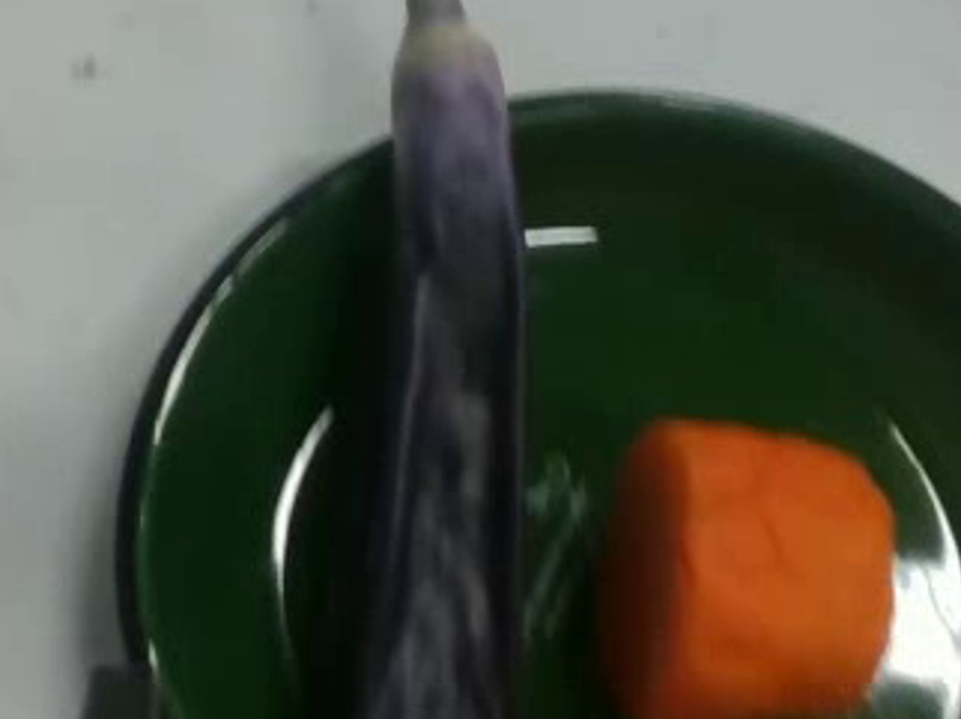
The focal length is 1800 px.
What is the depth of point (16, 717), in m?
0.400
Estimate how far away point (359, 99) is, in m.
0.467
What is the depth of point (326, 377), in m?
0.422
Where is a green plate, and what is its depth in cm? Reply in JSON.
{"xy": [738, 264], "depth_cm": 43.1}
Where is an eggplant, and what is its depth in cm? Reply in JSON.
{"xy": [440, 604], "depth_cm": 36.5}
